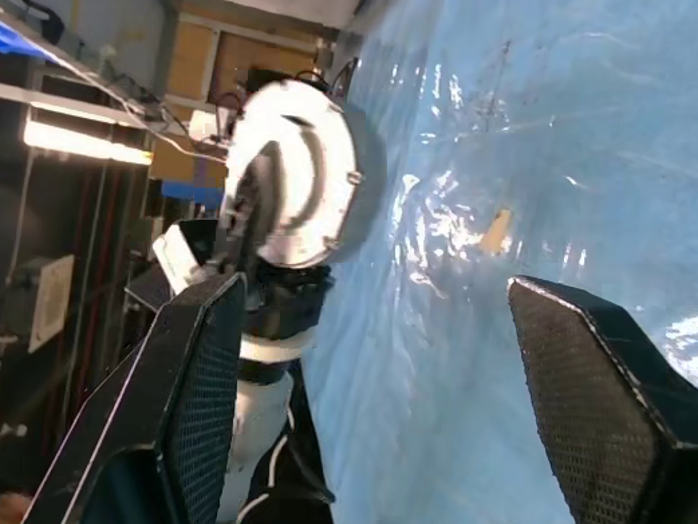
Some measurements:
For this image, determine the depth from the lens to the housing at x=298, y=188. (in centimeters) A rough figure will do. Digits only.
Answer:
25
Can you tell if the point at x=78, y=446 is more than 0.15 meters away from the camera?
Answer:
no
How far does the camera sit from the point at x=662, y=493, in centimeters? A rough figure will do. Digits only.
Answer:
6
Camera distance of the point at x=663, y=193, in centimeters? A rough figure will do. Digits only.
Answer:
18
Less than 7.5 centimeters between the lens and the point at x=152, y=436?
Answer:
yes
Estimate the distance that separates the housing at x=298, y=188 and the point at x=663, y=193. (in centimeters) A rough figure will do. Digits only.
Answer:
15
